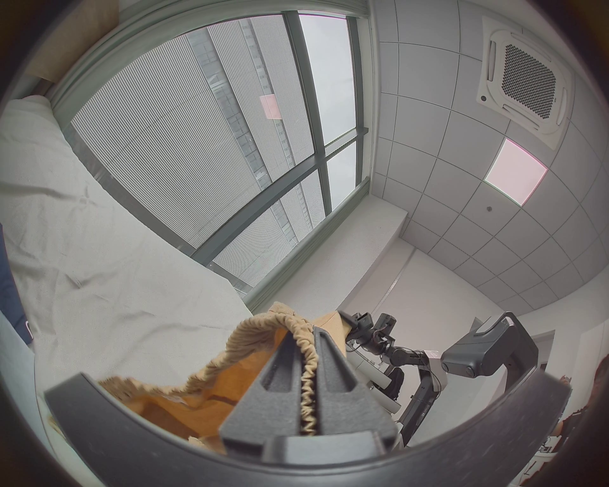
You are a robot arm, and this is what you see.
Operator: depth check: the spot at pixel <426, 346> beyond the spot at pixel <293, 123>?
Robot: yes
Operator: Is the camera closer to the spot at pixel <338, 175> than to the spot at pixel <261, 117>?
Robot: no
Operator: how far between the spot at pixel <212, 120> and the spot at pixel <246, 272>
Robot: approximately 146 centimeters
Operator: Figure out whether the spot at pixel <212, 120> or the spot at pixel <246, 272> is nearer the camera.
Robot: the spot at pixel <212, 120>
Operator: How far off is the spot at pixel <335, 225> from whoever took this picture?
Robot: approximately 247 centimeters
Operator: If I drew a straight line from the spot at pixel <335, 225> to the spot at pixel <261, 117>, how long would it be?
Robot: approximately 176 centimeters
Operator: distance the spot at pixel <426, 346> and the spot at pixel <338, 175>
Robot: approximately 302 centimeters
